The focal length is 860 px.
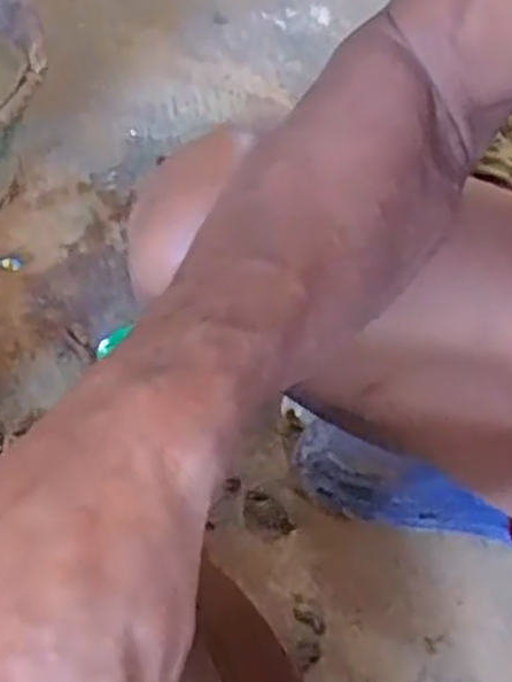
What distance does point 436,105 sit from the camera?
0.344 metres

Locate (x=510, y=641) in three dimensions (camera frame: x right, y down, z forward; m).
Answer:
(0.187, 0.224, 0.683)

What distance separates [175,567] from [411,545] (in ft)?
1.718

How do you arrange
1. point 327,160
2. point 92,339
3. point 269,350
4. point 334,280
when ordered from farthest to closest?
point 92,339 → point 327,160 → point 334,280 → point 269,350

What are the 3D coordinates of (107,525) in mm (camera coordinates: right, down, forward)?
(-36, 44, 206)

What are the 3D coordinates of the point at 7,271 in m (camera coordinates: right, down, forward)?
(-0.238, -0.067, 0.802)

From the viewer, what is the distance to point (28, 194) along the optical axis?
0.848 m

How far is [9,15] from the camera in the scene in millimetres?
806

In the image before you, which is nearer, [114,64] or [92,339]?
[92,339]

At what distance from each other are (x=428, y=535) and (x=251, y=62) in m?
0.578

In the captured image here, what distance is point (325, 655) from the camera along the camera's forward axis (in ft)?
2.155

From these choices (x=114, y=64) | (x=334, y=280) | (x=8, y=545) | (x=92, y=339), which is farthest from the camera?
(x=114, y=64)

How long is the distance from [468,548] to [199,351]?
531 mm

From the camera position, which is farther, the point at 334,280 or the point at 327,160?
the point at 327,160

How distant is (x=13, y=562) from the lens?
198 mm

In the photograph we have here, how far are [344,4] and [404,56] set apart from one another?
800mm

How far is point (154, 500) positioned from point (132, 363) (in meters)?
0.043

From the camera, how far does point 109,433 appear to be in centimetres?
21.8

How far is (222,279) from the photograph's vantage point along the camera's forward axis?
0.265 meters

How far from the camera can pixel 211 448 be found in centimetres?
22.2

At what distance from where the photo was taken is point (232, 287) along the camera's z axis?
0.261 metres

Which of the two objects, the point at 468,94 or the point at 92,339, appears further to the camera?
the point at 92,339
